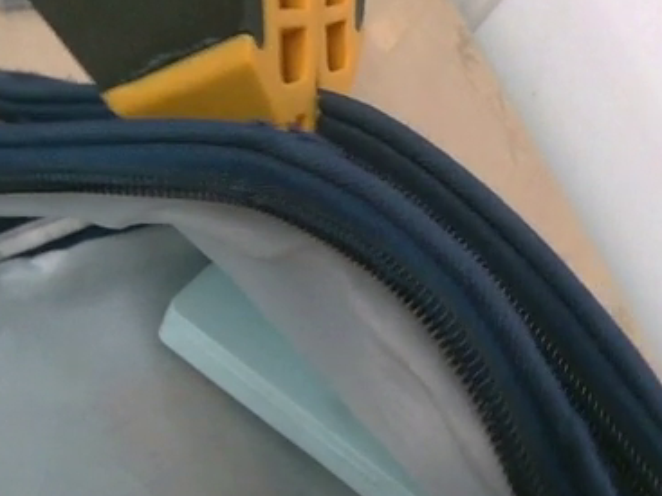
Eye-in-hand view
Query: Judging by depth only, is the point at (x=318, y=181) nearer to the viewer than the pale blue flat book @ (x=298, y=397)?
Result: yep
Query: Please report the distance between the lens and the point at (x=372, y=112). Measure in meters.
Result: 0.145 m
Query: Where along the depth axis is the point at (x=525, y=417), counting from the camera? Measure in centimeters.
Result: 11.5 cm
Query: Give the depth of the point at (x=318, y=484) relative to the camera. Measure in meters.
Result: 0.336 m
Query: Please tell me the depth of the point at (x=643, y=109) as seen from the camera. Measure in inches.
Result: 24.2 in
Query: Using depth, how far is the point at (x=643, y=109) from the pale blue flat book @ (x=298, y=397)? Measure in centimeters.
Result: 45.1 cm
